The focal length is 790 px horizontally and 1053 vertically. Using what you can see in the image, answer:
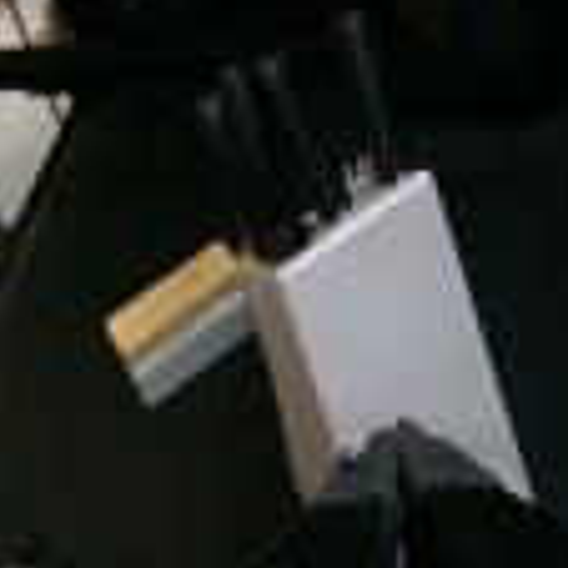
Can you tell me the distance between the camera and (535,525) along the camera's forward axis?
96mm

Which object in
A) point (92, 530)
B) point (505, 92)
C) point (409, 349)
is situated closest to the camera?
point (409, 349)

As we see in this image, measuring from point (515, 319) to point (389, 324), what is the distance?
15.6 cm

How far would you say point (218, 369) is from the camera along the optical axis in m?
0.457

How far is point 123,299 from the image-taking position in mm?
511

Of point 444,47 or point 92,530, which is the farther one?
point 444,47

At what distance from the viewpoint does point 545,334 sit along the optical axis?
42.1 cm

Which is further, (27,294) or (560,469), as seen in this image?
(27,294)

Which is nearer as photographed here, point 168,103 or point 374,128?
point 374,128

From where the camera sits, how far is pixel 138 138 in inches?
24.37

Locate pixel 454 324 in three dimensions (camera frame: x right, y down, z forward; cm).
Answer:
(6.9, 1.2, 31.3)

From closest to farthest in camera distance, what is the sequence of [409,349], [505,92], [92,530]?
1. [409,349]
2. [92,530]
3. [505,92]

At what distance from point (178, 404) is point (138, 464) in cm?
3.6

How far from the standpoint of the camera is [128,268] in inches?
20.76

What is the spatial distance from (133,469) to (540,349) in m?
0.223

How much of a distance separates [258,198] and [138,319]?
0.161 metres

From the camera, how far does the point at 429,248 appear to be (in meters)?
0.307

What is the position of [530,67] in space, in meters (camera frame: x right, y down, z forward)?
(0.167, -0.109, 0.529)

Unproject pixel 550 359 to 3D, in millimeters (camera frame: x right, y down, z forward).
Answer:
(142, 30, 410)

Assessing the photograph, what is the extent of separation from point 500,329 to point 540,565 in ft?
1.163

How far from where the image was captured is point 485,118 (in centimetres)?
55.1

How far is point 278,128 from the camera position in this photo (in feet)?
0.982

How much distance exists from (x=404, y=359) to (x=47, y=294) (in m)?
0.297
